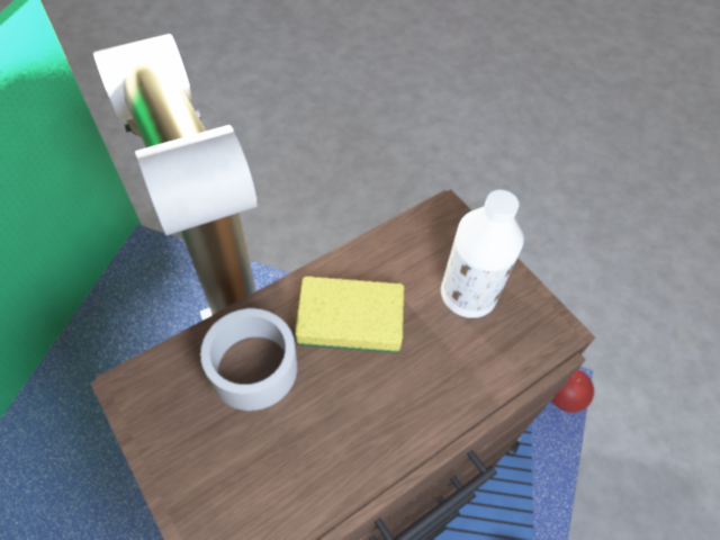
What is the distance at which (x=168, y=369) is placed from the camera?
2.089 ft

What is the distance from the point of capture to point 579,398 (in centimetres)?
106.6

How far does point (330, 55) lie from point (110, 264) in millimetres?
1684

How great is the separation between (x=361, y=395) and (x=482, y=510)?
0.53 meters

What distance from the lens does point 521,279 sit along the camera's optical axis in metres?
0.71

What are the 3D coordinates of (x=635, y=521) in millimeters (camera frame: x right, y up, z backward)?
(743, -680, -1608)

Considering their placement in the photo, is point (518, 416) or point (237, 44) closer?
point (518, 416)

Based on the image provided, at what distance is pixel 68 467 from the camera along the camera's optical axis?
103.8 cm

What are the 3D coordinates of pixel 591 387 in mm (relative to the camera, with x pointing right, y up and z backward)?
(419, -213, -1077)

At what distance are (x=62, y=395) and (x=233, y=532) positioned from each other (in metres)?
0.71

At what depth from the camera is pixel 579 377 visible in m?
1.08

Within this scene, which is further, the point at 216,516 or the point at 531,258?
the point at 531,258

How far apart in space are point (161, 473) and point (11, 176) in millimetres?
607

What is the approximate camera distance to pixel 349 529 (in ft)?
1.87

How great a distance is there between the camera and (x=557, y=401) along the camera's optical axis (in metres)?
1.08

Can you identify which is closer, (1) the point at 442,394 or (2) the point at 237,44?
(1) the point at 442,394

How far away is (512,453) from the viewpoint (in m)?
1.06
